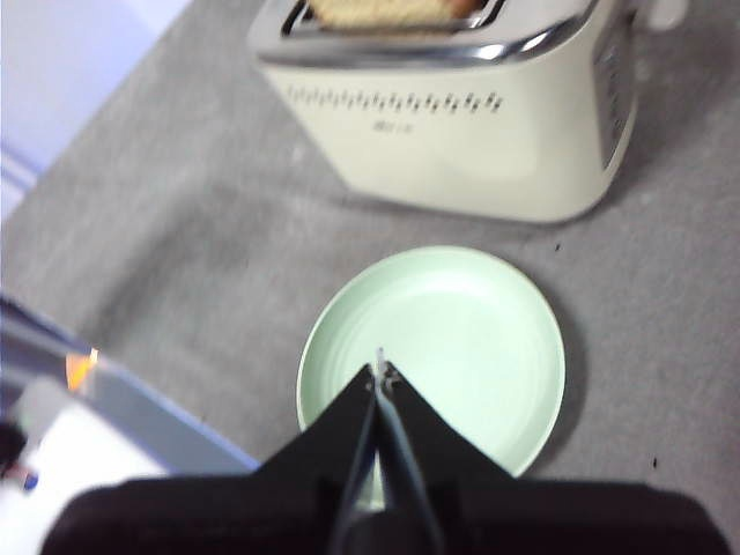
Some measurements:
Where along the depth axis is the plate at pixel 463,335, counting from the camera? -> 15.7 inches
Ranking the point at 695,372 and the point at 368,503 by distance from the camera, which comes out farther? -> the point at 695,372
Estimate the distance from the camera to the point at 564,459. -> 13.2 inches
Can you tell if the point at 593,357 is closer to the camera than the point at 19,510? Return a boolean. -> true
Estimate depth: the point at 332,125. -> 15.9 inches
